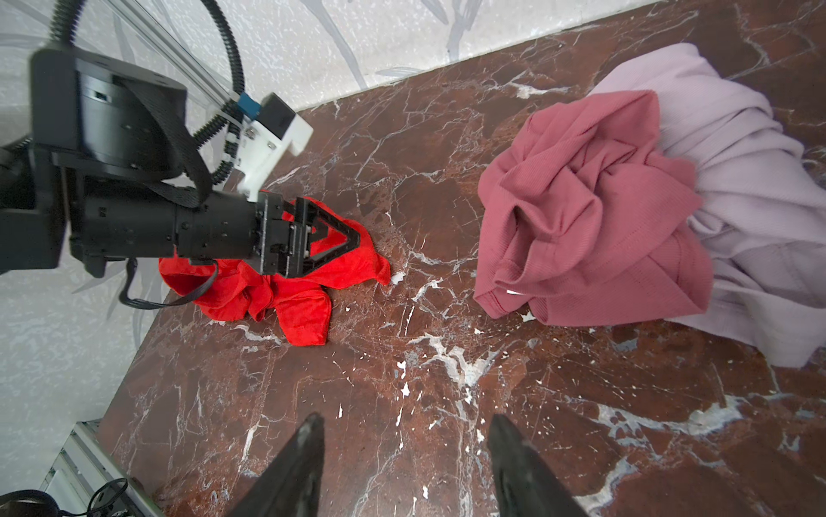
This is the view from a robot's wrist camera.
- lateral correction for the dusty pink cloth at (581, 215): right by 13.4 centimeters
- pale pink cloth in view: yes
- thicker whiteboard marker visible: no
